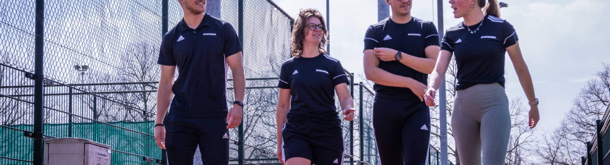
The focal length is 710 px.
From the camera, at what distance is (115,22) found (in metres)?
7.66

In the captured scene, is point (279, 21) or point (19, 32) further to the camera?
point (279, 21)

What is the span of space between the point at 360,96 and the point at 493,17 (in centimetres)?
888

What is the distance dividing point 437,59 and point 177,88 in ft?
6.74

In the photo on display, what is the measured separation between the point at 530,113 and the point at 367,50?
140cm

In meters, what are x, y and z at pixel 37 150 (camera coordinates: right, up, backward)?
(-2.57, -0.65, -6.84)

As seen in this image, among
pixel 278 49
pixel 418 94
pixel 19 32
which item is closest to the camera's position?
pixel 418 94

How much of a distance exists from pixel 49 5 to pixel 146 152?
7.90ft

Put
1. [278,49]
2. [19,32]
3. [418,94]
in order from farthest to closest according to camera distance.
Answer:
[278,49], [19,32], [418,94]

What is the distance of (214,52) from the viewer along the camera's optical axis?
550cm

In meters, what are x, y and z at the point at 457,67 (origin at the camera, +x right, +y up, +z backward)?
(1.20, 0.12, -5.64)

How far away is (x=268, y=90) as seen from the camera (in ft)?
34.6

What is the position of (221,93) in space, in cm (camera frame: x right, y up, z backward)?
(-64, -9, -546)

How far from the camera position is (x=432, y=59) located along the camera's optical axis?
5.75 meters

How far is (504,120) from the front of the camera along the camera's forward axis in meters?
5.18

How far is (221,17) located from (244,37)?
722 mm

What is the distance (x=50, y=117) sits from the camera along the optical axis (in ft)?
23.6

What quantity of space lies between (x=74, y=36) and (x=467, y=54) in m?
3.94

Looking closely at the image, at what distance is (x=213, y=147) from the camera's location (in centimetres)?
532

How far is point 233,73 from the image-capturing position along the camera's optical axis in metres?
5.56

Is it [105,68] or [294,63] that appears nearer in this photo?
[294,63]

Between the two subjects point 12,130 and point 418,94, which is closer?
point 418,94

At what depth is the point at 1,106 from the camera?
6.49 meters
